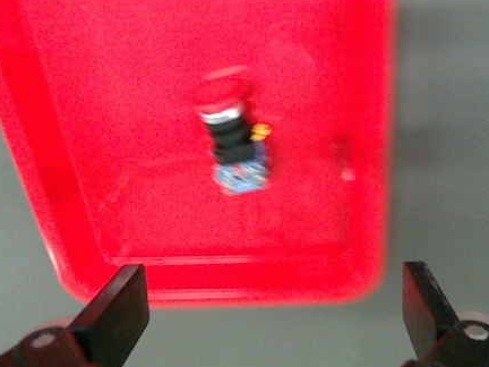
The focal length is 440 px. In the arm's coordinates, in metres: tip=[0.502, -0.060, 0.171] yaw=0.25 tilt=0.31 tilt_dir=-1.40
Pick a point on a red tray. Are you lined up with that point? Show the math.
Red tray: at (266, 297)
Spot straight below the gripper: (296, 114)
Gap right in the image: about -0.028 m
Gap up in the image: about -0.157 m
Image right, in the arm's axes = (cos(yaw), sin(yaw)) = (cos(0.25), sin(0.25)) = (0.969, 0.247)
Image up, in the arm's axes = (-sin(yaw), cos(yaw)) = (-0.247, 0.969)
Move = gap right * image right + gap up * image up = -0.028 * (0.969, 0.247) + (-0.157) * (-0.247, 0.969) = (0.012, -0.159) m
Target = tip + move = (0.502, -0.060) + (0.012, -0.159) = (0.514, -0.219) m
Length of the move = sqrt(0.012^2 + (-0.159)^2) = 0.159 m
Lined up (within 0.02 m)? 0.159 >= 0.02, so no
